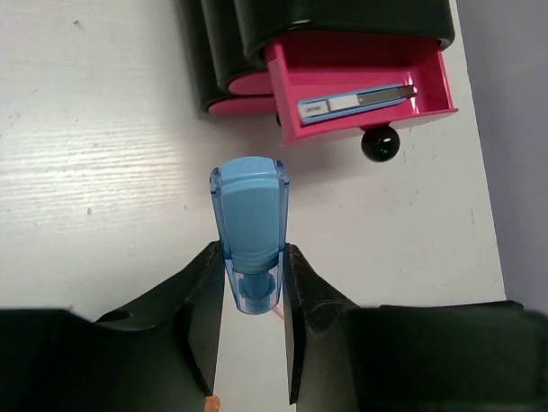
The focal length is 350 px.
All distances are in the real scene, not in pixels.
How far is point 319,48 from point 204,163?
0.563 ft

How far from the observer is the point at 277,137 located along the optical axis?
0.422 meters

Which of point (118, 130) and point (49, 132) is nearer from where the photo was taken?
point (49, 132)

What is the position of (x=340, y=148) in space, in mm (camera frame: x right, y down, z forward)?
(87, -75, 464)

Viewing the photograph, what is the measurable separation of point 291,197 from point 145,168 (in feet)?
0.556

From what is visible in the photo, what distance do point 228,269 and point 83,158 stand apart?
25.1 cm

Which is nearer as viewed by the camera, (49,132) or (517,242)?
(49,132)

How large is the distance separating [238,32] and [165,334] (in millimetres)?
256

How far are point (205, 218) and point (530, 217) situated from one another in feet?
1.823

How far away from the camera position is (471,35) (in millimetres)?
639

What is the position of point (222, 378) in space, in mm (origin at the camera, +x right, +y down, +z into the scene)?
(-54, 182, 368)

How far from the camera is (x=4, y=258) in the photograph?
29.0cm

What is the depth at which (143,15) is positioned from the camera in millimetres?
358

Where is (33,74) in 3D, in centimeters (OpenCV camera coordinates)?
(-21.5, -11.8, 31.0)

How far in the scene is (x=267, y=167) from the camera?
0.385 ft

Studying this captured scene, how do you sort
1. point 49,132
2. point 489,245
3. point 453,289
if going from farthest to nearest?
point 489,245 > point 453,289 > point 49,132

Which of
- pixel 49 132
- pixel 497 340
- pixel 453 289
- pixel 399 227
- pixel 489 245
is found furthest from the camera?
pixel 489 245

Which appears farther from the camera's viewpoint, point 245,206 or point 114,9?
point 114,9

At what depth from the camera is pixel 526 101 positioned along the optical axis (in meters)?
0.580

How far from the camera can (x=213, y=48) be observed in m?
0.292

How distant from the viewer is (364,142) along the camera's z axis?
0.942 ft

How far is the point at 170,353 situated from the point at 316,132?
201mm

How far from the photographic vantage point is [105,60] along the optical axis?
0.339m
